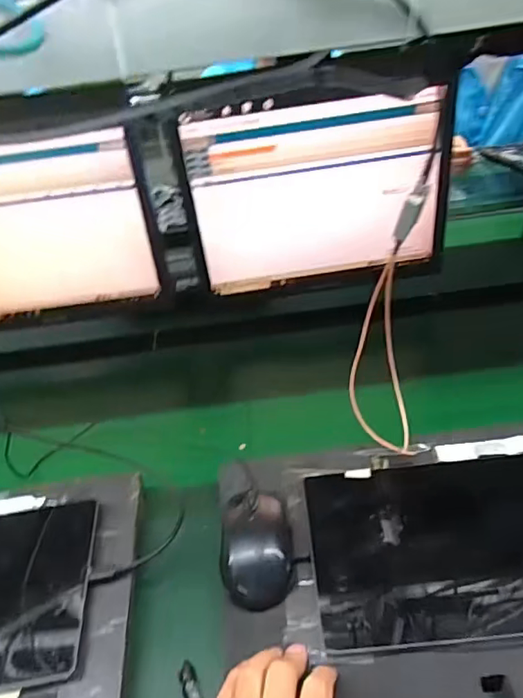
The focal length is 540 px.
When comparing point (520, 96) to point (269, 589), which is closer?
point (269, 589)

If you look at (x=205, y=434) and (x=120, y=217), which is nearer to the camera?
(x=205, y=434)

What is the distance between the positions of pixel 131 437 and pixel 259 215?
35.1 cm

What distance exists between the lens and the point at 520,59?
124.0 cm

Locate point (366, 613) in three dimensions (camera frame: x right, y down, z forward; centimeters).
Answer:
(8.4, 21.2, 43.0)

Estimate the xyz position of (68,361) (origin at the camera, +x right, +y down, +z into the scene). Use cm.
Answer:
(-30.3, 1.9, 84.0)

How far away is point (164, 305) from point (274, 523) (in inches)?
17.23

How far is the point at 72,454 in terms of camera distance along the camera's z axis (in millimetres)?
635

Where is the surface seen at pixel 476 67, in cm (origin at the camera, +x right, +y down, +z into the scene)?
(50.7, -66.1, 126.2)

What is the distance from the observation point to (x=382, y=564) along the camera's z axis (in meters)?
0.46

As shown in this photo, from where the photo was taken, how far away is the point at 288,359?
862mm

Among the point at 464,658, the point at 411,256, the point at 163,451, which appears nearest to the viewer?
the point at 464,658

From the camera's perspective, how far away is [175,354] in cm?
85.1

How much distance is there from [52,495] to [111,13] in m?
0.43

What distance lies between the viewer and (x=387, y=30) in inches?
14.06

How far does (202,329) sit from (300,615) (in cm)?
49.3

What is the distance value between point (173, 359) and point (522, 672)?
2.004 ft

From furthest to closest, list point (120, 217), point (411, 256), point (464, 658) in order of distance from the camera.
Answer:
1. point (120, 217)
2. point (411, 256)
3. point (464, 658)

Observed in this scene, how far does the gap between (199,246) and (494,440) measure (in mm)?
457

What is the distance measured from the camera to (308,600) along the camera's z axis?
441 mm

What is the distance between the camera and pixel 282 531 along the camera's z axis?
0.48 metres

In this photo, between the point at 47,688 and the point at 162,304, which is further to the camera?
the point at 162,304

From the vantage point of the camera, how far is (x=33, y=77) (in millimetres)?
355
